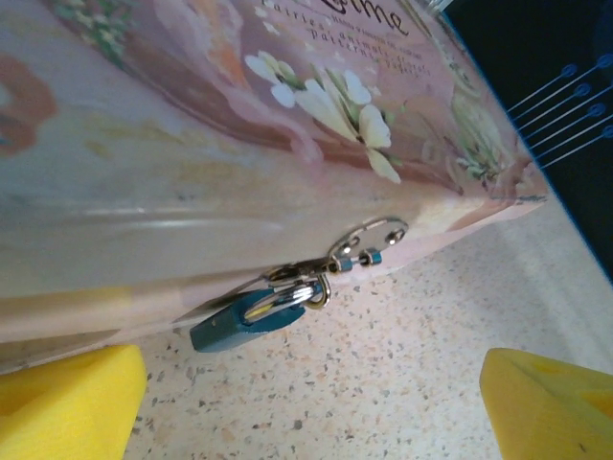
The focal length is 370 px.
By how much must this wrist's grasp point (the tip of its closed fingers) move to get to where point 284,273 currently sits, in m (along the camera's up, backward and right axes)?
(0.023, 0.001, -0.007)

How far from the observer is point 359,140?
0.259 feet

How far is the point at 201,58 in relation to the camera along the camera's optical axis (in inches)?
2.38

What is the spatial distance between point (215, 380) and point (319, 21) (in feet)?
0.364

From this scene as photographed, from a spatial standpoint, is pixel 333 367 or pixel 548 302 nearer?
pixel 333 367

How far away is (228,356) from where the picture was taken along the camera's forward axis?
5.04 inches

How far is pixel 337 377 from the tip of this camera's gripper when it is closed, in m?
0.066

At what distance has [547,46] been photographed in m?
0.580

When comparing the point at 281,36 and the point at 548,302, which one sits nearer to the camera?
the point at 281,36

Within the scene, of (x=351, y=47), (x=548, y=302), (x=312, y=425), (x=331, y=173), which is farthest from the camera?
(x=548, y=302)

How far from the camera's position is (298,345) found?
148mm

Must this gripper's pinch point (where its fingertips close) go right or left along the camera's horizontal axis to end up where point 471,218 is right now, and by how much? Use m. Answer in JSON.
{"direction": "right", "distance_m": 0.049}

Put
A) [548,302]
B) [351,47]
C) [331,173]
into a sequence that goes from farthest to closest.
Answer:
[548,302] > [351,47] > [331,173]

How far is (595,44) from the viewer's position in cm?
53.8

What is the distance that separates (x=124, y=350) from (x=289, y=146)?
0.062 meters

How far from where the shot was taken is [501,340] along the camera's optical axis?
248 millimetres

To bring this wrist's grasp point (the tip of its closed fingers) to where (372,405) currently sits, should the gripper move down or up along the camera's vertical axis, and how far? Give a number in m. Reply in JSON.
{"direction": "down", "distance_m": 0.040}

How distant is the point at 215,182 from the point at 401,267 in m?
0.180

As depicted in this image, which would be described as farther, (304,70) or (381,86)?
(381,86)

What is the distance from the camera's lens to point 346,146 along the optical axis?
0.075 m

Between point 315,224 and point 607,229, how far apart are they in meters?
0.653

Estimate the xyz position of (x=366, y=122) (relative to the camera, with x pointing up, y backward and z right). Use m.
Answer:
(0.024, -0.084, 0.014)

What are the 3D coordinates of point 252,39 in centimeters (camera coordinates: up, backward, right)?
(3.7, -7.2, -1.0)

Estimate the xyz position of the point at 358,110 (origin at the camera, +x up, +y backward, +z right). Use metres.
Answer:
(0.027, -0.085, 0.012)

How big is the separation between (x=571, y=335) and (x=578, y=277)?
0.124 m

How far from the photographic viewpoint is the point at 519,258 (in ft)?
1.100

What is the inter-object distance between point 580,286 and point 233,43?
48.1 centimetres
